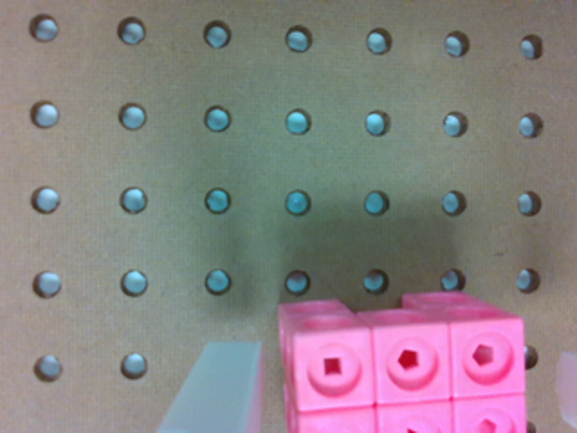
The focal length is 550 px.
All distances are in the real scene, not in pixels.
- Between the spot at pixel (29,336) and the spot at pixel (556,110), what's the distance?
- 18.0 centimeters
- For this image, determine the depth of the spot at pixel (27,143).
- 16.5 centimeters
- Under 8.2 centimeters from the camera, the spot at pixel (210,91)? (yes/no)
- no
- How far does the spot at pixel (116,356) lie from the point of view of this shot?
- 17.0 centimeters
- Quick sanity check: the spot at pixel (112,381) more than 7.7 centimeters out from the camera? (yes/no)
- yes
